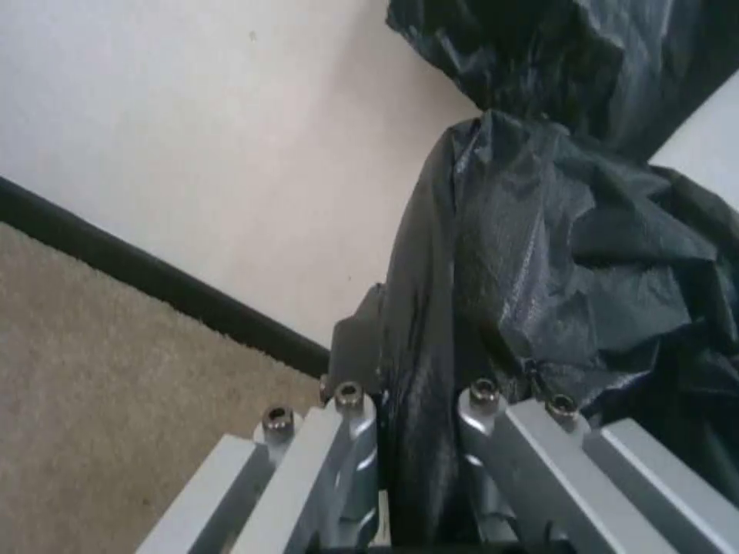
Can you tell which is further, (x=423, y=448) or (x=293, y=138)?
(x=293, y=138)

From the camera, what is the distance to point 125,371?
47.3 cm

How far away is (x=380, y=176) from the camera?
0.441 m

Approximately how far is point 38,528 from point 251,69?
40.1 centimetres

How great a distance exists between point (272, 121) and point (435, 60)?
19.7 centimetres

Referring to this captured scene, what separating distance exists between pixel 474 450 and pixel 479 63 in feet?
0.866

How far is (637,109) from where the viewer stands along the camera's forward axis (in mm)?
358

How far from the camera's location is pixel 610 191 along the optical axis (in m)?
0.139

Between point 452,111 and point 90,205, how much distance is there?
0.459 metres

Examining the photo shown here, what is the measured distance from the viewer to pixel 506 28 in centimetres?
28.3

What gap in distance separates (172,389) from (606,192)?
20.19 inches

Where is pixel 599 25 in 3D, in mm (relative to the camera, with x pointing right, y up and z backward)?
(178, 148, -289)

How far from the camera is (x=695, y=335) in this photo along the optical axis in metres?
0.133

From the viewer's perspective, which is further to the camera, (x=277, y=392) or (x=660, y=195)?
(x=277, y=392)

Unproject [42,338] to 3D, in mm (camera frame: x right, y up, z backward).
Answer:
(-392, -52, -444)

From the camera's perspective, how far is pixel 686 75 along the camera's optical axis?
0.350 m

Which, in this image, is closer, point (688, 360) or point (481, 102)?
point (688, 360)

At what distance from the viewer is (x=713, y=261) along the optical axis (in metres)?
0.131

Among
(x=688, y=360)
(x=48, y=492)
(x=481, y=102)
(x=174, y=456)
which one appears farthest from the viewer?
(x=174, y=456)

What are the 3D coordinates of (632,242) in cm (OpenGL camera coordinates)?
(9.6, 1.0, -13.7)

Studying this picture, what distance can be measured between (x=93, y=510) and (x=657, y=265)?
1.659ft

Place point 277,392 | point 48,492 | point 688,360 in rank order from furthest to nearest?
point 277,392 > point 48,492 > point 688,360

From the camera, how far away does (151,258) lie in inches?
20.25
